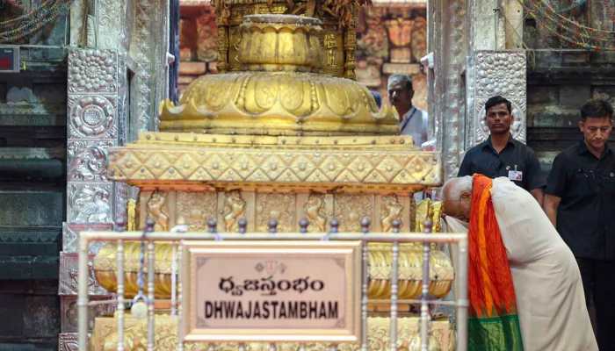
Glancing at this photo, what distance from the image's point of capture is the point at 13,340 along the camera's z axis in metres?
11.7

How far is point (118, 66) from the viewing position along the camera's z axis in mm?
11922

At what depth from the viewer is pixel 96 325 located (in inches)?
244

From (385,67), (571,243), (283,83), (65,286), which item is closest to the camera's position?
(283,83)

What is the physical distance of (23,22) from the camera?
1185 cm

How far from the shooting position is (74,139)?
11.9 m

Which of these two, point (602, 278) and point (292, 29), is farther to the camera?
point (602, 278)

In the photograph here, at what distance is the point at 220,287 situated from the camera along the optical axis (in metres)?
5.43

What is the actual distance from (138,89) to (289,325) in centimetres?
789

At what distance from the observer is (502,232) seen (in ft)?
21.4

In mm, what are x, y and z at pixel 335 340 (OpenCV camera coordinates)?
(94, 557, 5426)

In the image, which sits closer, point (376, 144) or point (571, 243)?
point (376, 144)

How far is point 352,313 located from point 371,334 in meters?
0.61

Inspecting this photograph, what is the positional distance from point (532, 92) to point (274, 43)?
592cm

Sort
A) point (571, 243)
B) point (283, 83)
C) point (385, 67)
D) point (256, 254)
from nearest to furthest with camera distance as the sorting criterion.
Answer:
point (256, 254) < point (283, 83) < point (571, 243) < point (385, 67)

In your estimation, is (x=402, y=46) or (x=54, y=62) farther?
(x=402, y=46)

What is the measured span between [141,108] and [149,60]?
1.38ft

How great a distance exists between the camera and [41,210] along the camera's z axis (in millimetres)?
12000

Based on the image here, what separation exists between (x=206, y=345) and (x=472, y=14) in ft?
22.4

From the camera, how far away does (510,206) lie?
21.4 feet

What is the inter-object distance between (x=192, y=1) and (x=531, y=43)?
10627 millimetres

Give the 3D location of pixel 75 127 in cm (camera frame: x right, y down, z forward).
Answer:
(-171, -35, 1189)

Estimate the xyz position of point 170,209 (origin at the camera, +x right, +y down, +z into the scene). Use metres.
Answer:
(-0.53, 0.13, 6.22)
